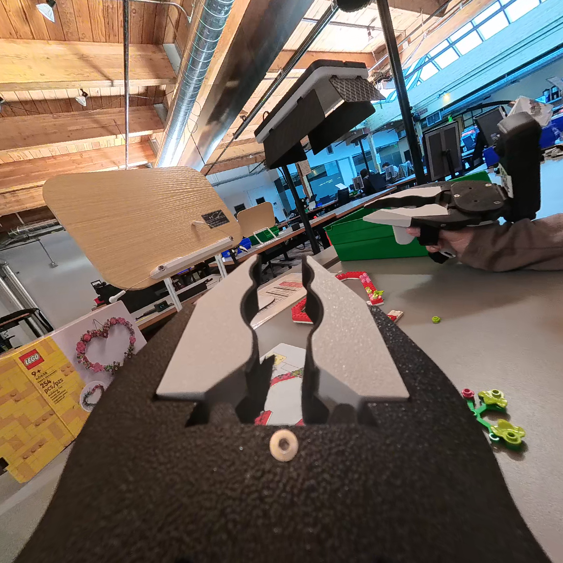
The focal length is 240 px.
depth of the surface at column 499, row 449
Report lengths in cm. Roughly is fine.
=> Approx. 14 cm
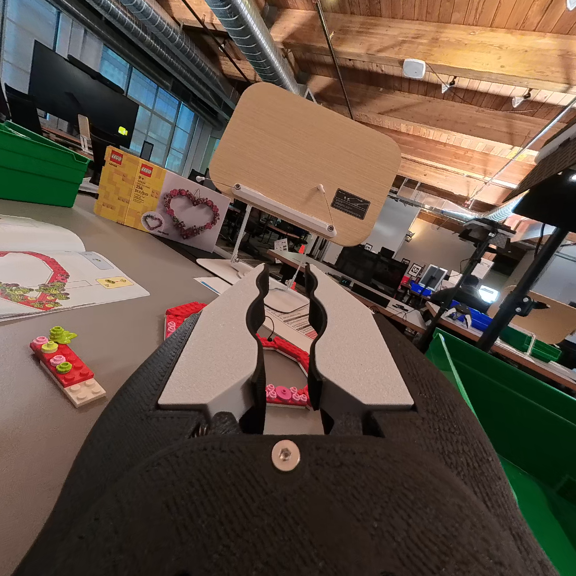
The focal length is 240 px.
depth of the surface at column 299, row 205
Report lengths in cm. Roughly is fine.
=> Approx. 47 cm
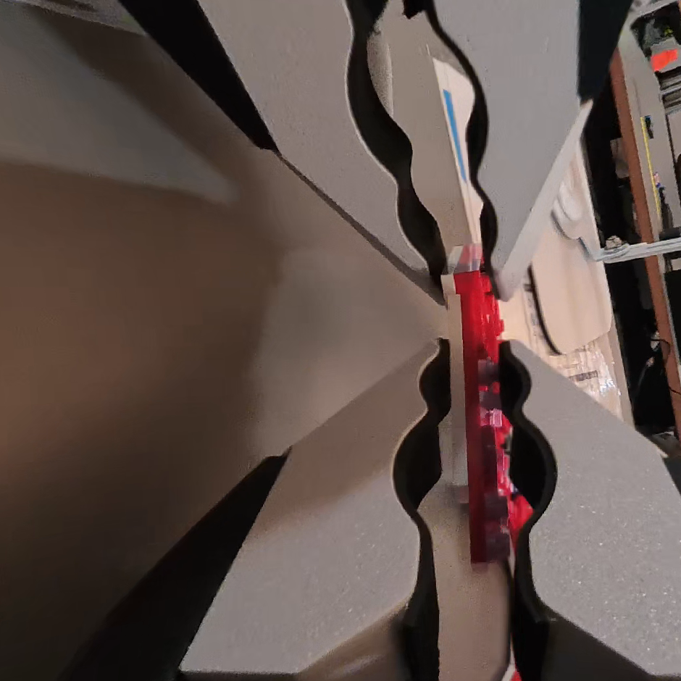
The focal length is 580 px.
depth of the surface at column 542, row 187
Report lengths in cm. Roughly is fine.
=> Approx. 12 cm
